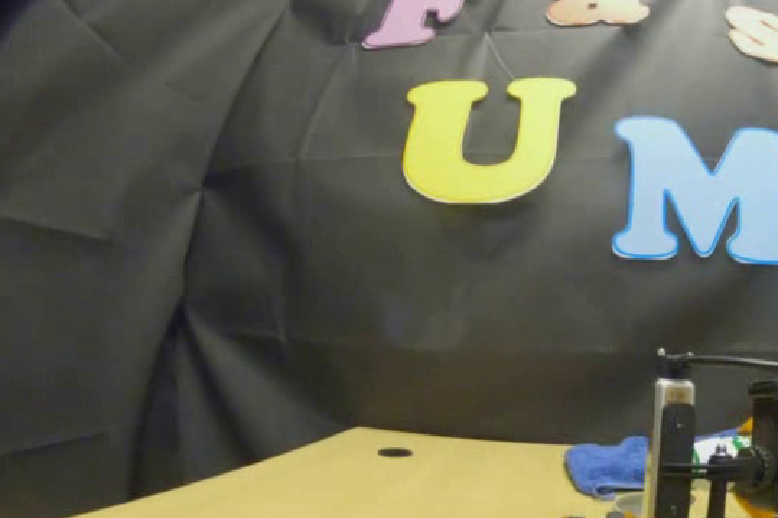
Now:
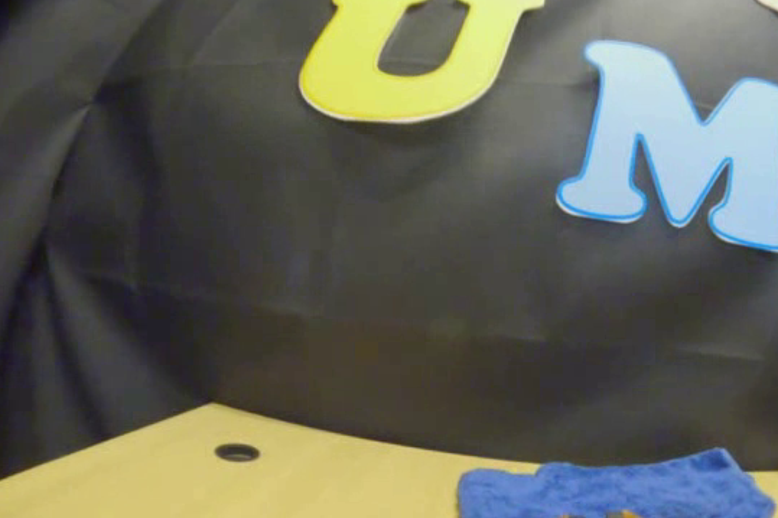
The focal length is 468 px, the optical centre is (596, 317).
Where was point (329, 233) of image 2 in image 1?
[450, 287]
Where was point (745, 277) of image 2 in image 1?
[763, 288]
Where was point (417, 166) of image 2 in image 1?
[508, 232]
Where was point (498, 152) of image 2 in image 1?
[565, 215]
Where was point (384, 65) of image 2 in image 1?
[467, 156]
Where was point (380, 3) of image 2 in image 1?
[449, 101]
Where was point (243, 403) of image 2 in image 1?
[383, 423]
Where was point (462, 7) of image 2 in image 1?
[514, 101]
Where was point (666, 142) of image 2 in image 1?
[686, 193]
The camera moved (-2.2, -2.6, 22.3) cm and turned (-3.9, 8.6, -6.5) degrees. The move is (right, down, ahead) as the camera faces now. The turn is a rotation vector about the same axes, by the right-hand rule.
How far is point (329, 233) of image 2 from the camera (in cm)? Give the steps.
Match in image 1: (450, 287)
Lens distortion: too large to triangulate
Estimated depth ≈ 50.8 cm
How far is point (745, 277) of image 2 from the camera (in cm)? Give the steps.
Match in image 1: (763, 288)
Lens distortion: too large to triangulate
Estimated depth ≈ 63.5 cm
